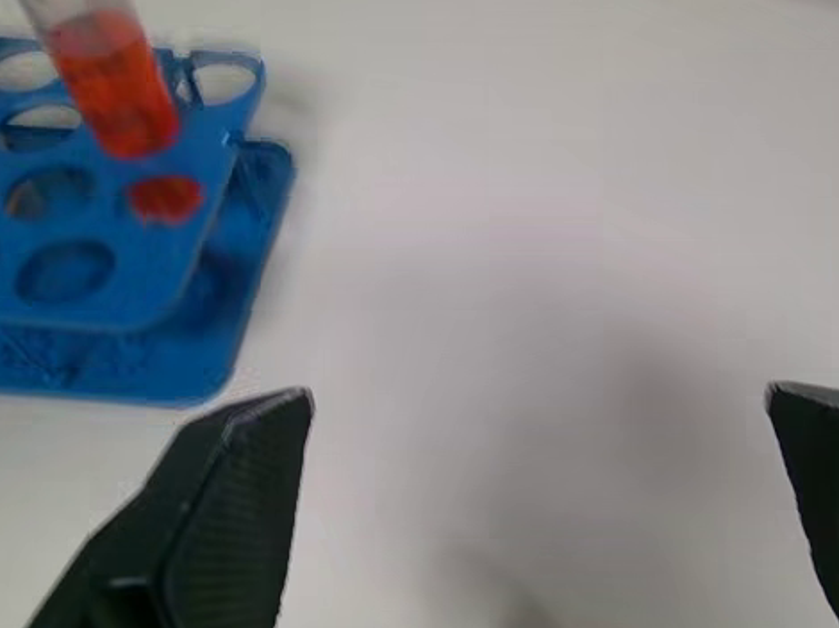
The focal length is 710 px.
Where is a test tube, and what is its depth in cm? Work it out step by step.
Location: (79, 8)
Edges: (59, 71), (142, 29)
Apparent size = √((142 − 59)² + (71 − 29)²) = 93 px
Real size ≈ 2.7 cm
Depth = focal length × real size / apparent size = 710 × 2.7 / 93 = 20.6 cm
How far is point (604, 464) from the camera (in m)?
0.224
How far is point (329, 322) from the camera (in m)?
0.253
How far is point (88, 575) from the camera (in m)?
0.060
